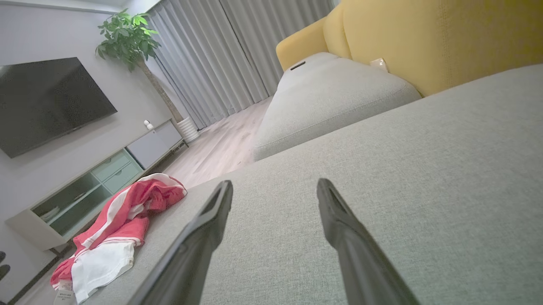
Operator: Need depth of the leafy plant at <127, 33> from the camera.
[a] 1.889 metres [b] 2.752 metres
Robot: [b]
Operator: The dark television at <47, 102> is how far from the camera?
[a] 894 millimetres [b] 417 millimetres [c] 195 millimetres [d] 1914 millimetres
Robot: [d]
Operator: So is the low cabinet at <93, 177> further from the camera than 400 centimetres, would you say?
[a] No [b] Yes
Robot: [a]
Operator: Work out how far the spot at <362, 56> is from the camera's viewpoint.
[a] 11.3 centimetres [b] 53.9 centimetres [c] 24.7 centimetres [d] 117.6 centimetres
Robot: [d]
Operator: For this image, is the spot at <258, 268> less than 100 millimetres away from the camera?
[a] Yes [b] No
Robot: [b]
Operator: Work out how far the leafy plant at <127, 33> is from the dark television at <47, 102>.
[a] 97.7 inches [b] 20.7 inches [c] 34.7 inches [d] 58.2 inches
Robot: [d]
